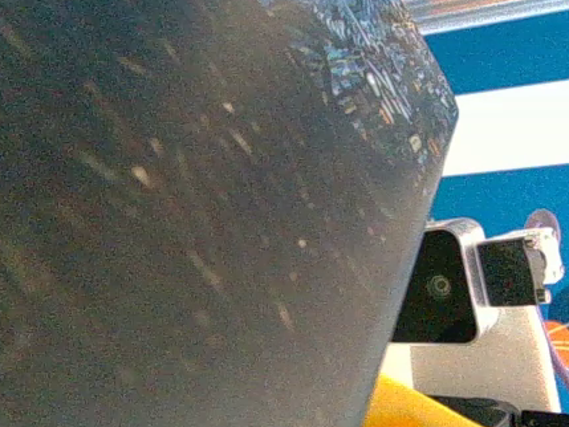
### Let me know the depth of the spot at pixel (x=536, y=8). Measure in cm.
Depth: 70.4 centimetres.

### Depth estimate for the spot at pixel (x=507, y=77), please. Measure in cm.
About 71.3 centimetres.

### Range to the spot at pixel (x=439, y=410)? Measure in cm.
Approximately 7.3 centimetres.

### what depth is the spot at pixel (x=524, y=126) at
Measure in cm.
It's about 70.1 centimetres away.

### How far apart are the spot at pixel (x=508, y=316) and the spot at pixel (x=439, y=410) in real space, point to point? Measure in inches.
Around 5.2 inches, point to point.

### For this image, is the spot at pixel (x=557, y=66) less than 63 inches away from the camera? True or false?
True

